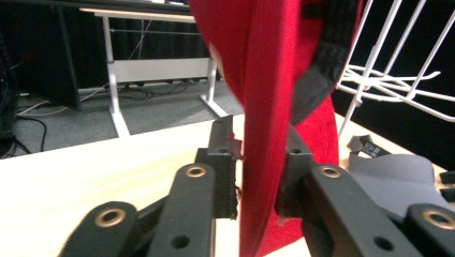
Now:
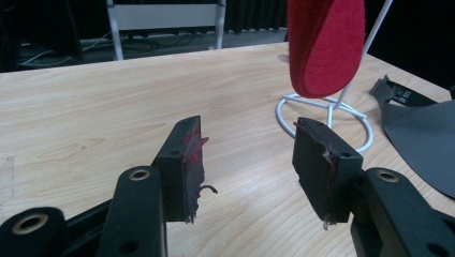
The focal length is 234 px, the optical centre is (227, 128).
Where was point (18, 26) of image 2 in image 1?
[20, 79]
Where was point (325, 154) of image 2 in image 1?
on the gripper
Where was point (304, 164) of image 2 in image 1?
on the gripper
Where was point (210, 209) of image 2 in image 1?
out of view
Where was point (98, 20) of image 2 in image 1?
[96, 72]
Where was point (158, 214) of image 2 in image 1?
on the gripper
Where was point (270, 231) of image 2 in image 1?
out of view
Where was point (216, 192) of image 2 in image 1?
out of view
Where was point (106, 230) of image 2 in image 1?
on the gripper
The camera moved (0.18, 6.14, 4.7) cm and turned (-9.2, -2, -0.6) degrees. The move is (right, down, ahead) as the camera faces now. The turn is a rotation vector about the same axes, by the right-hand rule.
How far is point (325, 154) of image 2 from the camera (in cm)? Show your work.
Same point in image 1: it moves with the camera, so can't triangulate
Depth ≈ 7.9 cm
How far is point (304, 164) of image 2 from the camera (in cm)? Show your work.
Same point in image 1: it moves with the camera, so can't triangulate
Depth ≈ 9.7 cm
